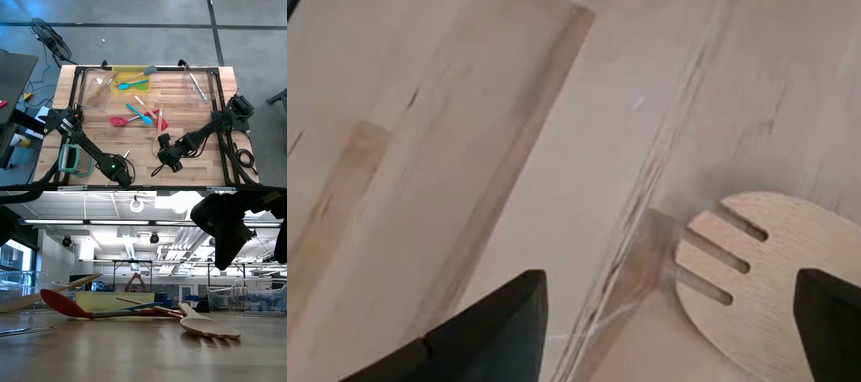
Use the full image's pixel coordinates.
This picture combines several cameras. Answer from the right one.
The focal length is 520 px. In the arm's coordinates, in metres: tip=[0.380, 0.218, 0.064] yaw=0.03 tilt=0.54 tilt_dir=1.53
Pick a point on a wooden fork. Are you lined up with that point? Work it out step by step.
Wooden fork: pixel (770, 295)
Spot straight below the gripper: (654, 288)
Error right in the picture: about 0.040 m
Error up in the picture: about -0.002 m
Picture right, in the arm's axes = (cos(yaw), sin(yaw)) = (cos(0.03), sin(0.03)) = (1.000, 0.030)
Picture up, in the arm's axes = (-sin(yaw), cos(yaw)) = (-0.030, 1.000)
Move = error right * picture right + error up * picture up = 0.040 * (1.000, 0.030) + (-0.002) * (-0.030, 1.000) = (0.040, -0.001) m
New position = tip + move = (0.380, 0.218) + (0.040, -0.001) = (0.420, 0.217) m
Length of the move = sqrt(0.040^2 + (-0.001)^2) = 0.040 m
Lined up (within 0.02 m)? 0.040 >= 0.02, so no
